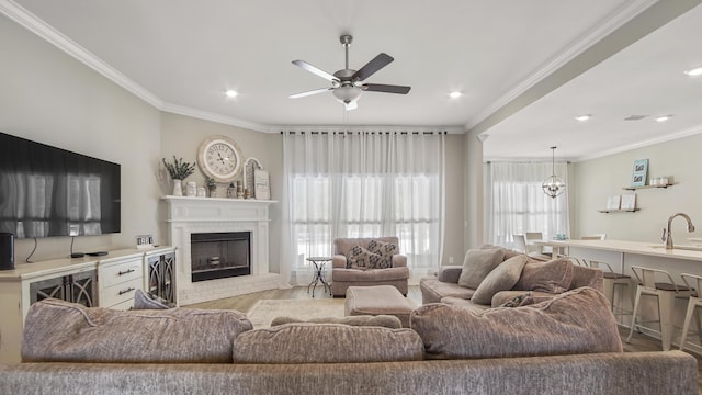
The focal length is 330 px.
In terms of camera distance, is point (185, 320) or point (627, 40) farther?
point (627, 40)

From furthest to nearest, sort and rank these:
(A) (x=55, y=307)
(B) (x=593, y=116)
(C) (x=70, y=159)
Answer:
(B) (x=593, y=116) > (C) (x=70, y=159) > (A) (x=55, y=307)

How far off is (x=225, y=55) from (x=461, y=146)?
4323 mm

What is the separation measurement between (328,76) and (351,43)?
1.71 ft

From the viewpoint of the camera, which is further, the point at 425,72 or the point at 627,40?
the point at 425,72

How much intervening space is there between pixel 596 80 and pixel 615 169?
16.5ft

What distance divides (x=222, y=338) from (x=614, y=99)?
4.59m

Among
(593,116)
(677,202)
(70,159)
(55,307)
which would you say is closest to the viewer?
(55,307)

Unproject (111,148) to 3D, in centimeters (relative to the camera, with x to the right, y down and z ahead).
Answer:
(-264, -54, 367)

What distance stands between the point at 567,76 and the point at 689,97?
5.82 feet

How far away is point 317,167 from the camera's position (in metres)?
5.84

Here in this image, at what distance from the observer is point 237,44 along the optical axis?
3.06 meters

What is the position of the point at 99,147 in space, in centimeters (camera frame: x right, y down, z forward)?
(-263, -52, 348)

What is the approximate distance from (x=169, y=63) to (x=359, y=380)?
3.66 metres

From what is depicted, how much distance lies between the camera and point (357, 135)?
593 centimetres

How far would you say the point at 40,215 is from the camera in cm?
262

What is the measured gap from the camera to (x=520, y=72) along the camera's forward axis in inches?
145

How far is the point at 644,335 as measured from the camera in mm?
3340

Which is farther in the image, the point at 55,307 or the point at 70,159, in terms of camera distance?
the point at 70,159

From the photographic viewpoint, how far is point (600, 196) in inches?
291

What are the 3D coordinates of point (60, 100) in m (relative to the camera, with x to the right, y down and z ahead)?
(-2.60, -0.87, 2.99)

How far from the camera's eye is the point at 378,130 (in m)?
5.95

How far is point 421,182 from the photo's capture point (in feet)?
19.8
